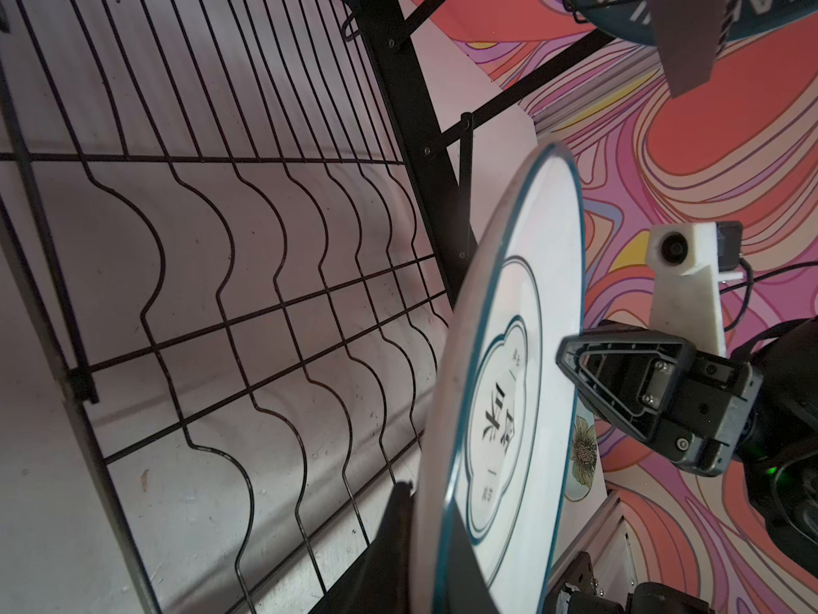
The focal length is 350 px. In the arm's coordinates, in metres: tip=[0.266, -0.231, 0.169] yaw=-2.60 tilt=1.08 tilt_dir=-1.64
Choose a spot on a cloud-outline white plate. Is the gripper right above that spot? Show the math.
Cloud-outline white plate: pixel (509, 377)
Where the gripper would land: (210, 475)
Error right in the image ≈ 0.061 m
Error up in the image ≈ 0.040 m
Image right, in the arm's axes = (cos(yaw), sin(yaw)) = (cos(-2.60), sin(-2.60)) = (-0.857, -0.516)
Image up, in the arm's axes = (-sin(yaw), cos(yaw)) = (0.516, -0.857)
Move = error right × image right + error up × image up = 0.061 × (-0.857, -0.516) + 0.040 × (0.516, -0.857) = (-0.032, -0.066) m
Goal = tip + move = (0.266, -0.231) + (-0.032, -0.066) = (0.234, -0.297) m
Length of the move = √((-0.032)² + (-0.066)²) = 0.073 m
Lined up (within 0.02 m)? 0.073 ≥ 0.02, so no
